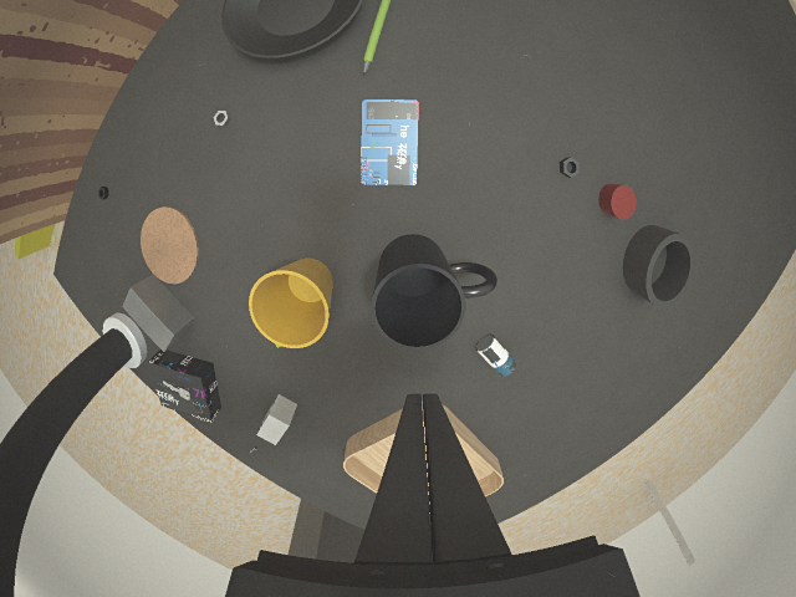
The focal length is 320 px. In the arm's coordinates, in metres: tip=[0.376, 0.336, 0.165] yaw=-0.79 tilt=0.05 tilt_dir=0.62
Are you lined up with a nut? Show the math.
Nut: at (573, 164)
Going straight down, the gripper lands at: (409, 276)
Offset right in the image ≈ 0.174 m
Offset up in the image ≈ 0.127 m
Image right, in the arm's axes = (cos(yaw), sin(yaw)) = (cos(-0.79), sin(-0.79)) = (0.704, -0.710)
Image up, in the arm's axes = (-sin(yaw), cos(yaw)) = (0.710, 0.704)
Move = offset right × image right + offset up × image up = 0.174 × (0.704, -0.710) + 0.127 × (0.710, 0.704) = (0.213, -0.034) m
New position = tip + move = (0.376, 0.336) + (0.213, -0.034) = (0.589, 0.302) m
Length of the move = √(0.213² + (-0.034)²) = 0.216 m
Lined up (within 0.02 m)? 0.216 ≥ 0.02, so no
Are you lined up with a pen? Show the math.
Pen: at (374, 35)
Going straight down, the gripper lands at: (409, 276)
Offset right in the image ≈ -0.032 m
Offset up in the image ≈ 0.249 m
Image right, in the arm's axes = (cos(yaw), sin(yaw)) = (cos(-0.79), sin(-0.79)) = (0.704, -0.710)
Image up, in the arm's axes = (-sin(yaw), cos(yaw)) = (0.710, 0.704)
Move = offset right × image right + offset up × image up = -0.032 × (0.704, -0.710) + 0.249 × (0.710, 0.704) = (0.154, 0.198) m
New position = tip + move = (0.376, 0.336) + (0.154, 0.198) = (0.530, 0.534) m
Length of the move = √(0.154² + 0.198²) = 0.251 m
Lined up (within 0.02 m)? 0.251 ≥ 0.02, so no
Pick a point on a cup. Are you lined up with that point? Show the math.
Cup: at (292, 304)
Going straight down, the gripper lands at: (409, 276)
Offset right in the image ≈ -0.124 m
Offset up in the image ≈ -0.025 m
Image right, in the arm's axes = (cos(yaw), sin(yaw)) = (cos(-0.79), sin(-0.79)) = (0.704, -0.710)
Image up, in the arm's axes = (-sin(yaw), cos(yaw)) = (0.710, 0.704)
Move = offset right × image right + offset up × image up = -0.124 × (0.704, -0.710) + (-0.025) × (0.710, 0.704) = (-0.105, 0.070) m
New position = tip + move = (0.376, 0.336) + (-0.105, 0.070) = (0.271, 0.406) m
Length of the move = √((-0.105)² + 0.070²) = 0.126 m
Lined up (within 0.02 m)? 0.126 ≥ 0.02, so no
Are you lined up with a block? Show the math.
Block: at (277, 419)
Going straight down, the gripper lands at: (409, 276)
Offset right in the image ≈ -0.165 m
Offset up in the image ≈ -0.173 m
Image right, in the arm's axes = (cos(yaw), sin(yaw)) = (cos(-0.79), sin(-0.79)) = (0.704, -0.710)
Image up, in the arm's axes = (-sin(yaw), cos(yaw)) = (0.710, 0.704)
Move = offset right × image right + offset up × image up = -0.165 × (0.704, -0.710) + (-0.173) × (0.710, 0.704) = (-0.239, -0.005) m
New position = tip + move = (0.376, 0.336) + (-0.239, -0.005) = (0.137, 0.331) m
Length of the move = √((-0.239)² + (-0.005)²) = 0.239 m
Lined up (within 0.02 m)? 0.239 ≥ 0.02, so no
